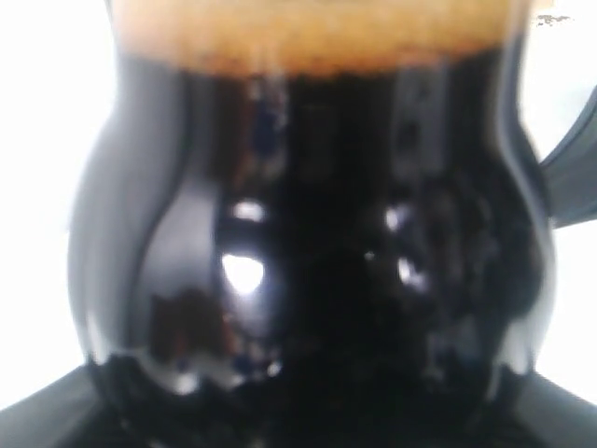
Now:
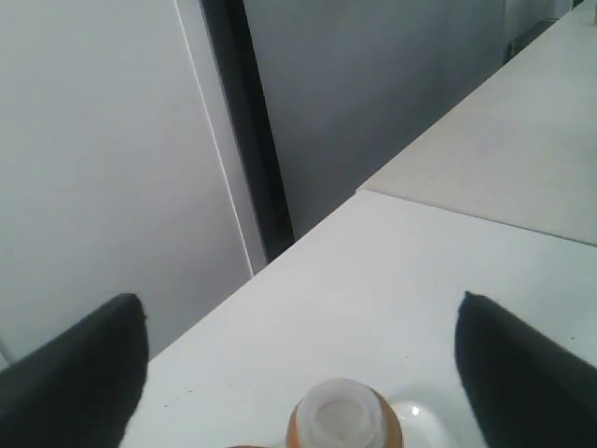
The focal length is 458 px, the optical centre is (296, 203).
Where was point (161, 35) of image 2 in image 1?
out of view
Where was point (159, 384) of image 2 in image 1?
out of view
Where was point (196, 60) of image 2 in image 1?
out of view
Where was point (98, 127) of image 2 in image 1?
out of view
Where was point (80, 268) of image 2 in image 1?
out of view
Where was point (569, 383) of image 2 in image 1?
on the gripper
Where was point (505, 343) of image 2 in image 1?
on the gripper
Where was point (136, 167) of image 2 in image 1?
out of view
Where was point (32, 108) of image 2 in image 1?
out of view
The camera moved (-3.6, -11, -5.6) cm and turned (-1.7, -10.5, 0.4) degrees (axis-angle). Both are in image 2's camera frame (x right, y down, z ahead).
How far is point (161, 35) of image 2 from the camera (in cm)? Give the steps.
Same point in image 1: out of view, so can't triangulate
Depth by eye ≈ 79.7 cm
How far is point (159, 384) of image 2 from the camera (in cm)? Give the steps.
Same point in image 1: out of view, so can't triangulate
Depth by eye ≈ 48.1 cm
